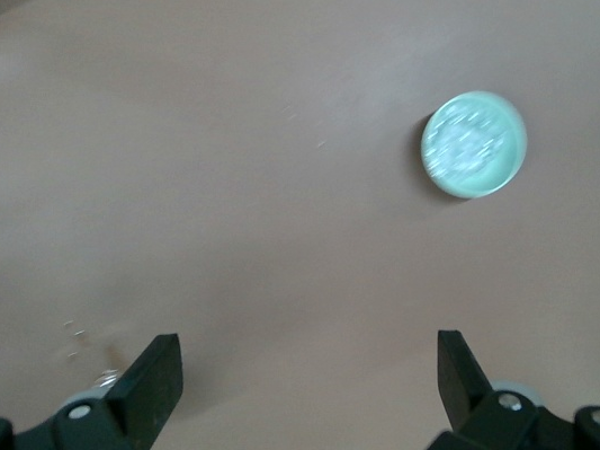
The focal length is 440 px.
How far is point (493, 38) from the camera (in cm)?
61.8
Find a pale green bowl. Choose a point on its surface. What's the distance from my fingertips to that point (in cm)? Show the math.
Where the fingertips would meet: pixel (310, 340), depth ~ 16.4 cm
Pale green bowl: pixel (475, 134), depth ~ 59.7 cm
Ahead = object depth - fingertip depth = 59.7 - 16.4 = 43.3 cm
Right of the fingertips ~ 19.8 cm
Down from the fingertips ~ -12.3 cm
Total distance = sqrt(ahead**2 + right**2 + down**2) = sqrt(43.3**2 + 19.8**2 + (-12.3)**2) = 49.2 cm
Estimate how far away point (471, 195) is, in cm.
57.6
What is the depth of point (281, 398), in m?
0.62
